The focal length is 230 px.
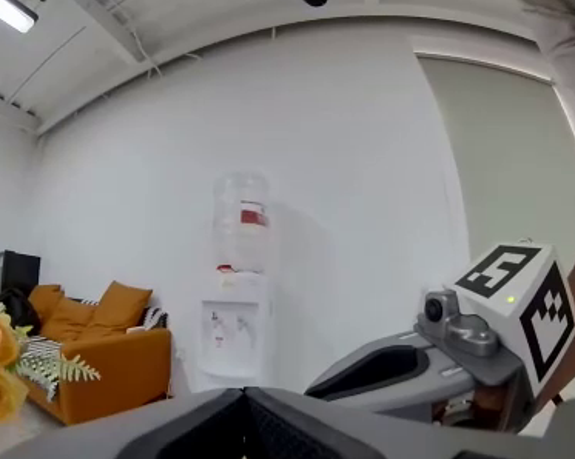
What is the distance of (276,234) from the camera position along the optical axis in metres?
1.263

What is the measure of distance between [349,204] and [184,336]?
120.4 cm

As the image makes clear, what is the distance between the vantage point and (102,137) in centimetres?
181.2

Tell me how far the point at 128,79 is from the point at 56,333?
7.845 feet

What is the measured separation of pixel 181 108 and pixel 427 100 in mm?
1735

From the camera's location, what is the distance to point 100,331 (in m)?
0.970

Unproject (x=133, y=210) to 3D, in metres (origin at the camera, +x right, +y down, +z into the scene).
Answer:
(-1.116, -0.177, 1.482)

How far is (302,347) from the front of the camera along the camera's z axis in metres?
1.086

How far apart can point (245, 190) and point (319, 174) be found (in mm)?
468

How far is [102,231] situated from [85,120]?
1.626 m

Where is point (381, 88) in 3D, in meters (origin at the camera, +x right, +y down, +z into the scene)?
(0.623, -0.914, 1.423)

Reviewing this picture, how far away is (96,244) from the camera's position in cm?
147.8

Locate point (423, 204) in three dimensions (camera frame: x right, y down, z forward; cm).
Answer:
(71.8, -14.9, 120.1)

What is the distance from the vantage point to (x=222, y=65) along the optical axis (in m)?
1.718

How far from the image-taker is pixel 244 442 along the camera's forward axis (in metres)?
0.080

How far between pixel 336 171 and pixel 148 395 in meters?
1.625

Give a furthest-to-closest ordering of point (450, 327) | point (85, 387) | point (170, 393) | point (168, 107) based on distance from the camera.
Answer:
point (168, 107) > point (170, 393) > point (85, 387) > point (450, 327)

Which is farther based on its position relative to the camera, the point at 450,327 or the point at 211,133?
the point at 211,133

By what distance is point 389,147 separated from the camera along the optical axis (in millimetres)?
1309

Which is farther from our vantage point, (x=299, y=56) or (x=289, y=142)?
(x=299, y=56)

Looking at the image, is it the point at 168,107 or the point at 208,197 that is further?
the point at 168,107

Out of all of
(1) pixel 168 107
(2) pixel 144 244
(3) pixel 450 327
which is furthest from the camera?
(1) pixel 168 107

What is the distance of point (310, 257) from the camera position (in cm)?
120.6
